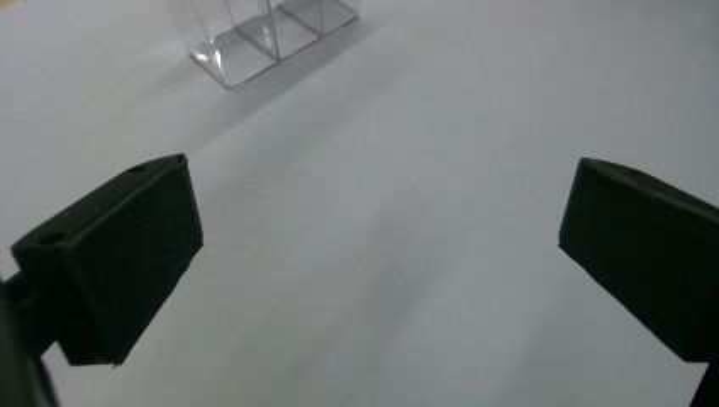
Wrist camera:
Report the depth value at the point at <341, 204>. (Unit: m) 0.21 m
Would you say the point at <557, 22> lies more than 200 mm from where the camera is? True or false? True
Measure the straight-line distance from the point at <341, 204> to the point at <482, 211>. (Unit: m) 0.08 m
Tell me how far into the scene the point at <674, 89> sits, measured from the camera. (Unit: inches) 10 in
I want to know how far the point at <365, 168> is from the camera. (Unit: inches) 9 in
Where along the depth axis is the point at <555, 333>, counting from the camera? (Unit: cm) 17 cm
